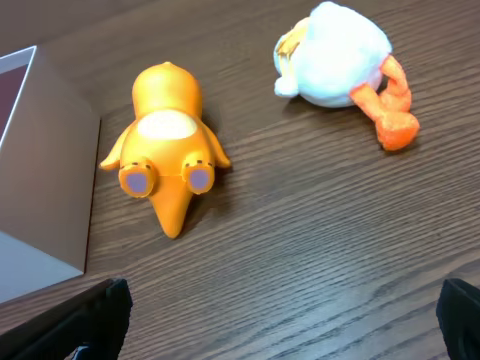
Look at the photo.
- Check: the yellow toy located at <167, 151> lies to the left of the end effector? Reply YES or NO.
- YES
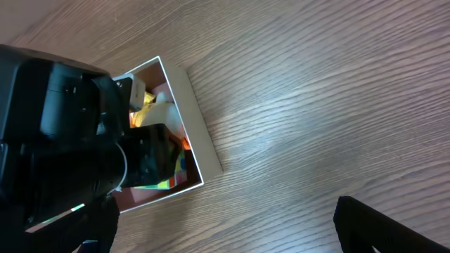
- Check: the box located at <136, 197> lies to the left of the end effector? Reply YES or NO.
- YES
